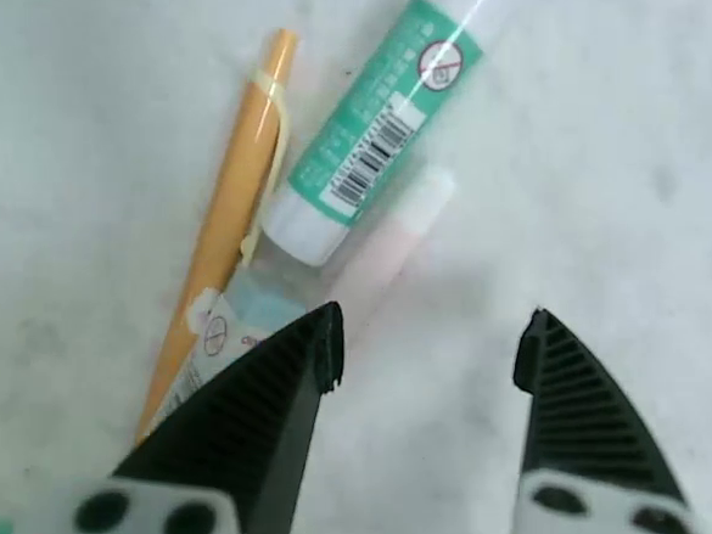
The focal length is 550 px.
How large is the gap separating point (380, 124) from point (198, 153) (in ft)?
0.197

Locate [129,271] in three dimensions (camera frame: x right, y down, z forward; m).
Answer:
(-0.068, 0.001, 0.169)

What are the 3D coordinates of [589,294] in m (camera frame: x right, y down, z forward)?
(0.061, 0.007, 0.142)

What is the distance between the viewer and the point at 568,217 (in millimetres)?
140

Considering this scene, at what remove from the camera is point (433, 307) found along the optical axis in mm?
151

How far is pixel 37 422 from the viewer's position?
0.180 metres

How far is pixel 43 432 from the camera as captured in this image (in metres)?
0.180

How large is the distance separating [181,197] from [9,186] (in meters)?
0.059

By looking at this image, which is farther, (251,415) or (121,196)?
(121,196)

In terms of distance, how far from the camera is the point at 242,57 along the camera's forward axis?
0.513ft

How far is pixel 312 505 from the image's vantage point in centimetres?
16.6

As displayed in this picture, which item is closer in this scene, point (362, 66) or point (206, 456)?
point (206, 456)

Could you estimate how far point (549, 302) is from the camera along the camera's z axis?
0.144 m

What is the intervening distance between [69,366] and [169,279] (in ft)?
0.146

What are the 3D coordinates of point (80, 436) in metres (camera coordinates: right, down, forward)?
(-0.086, 0.053, 0.177)

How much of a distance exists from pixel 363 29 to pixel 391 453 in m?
0.118

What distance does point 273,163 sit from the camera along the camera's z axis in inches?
5.97

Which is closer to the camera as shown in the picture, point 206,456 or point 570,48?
point 206,456

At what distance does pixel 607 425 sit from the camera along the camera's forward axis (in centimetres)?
9.2

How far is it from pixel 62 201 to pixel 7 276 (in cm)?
3.1

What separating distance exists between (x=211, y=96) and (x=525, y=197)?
9.4 cm
